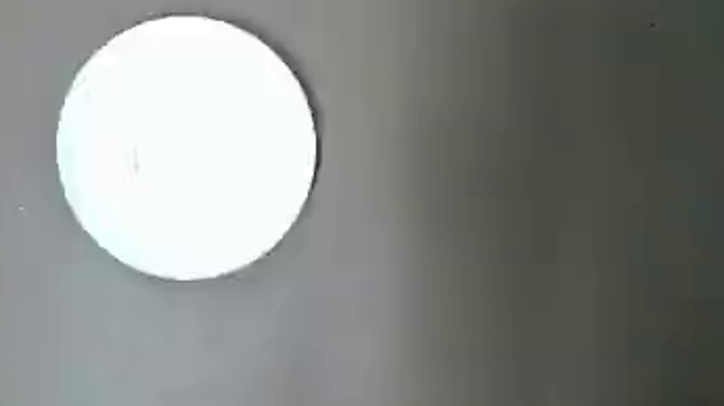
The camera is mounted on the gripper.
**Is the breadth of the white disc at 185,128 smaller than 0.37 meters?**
Yes

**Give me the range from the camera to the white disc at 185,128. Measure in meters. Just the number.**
0.590

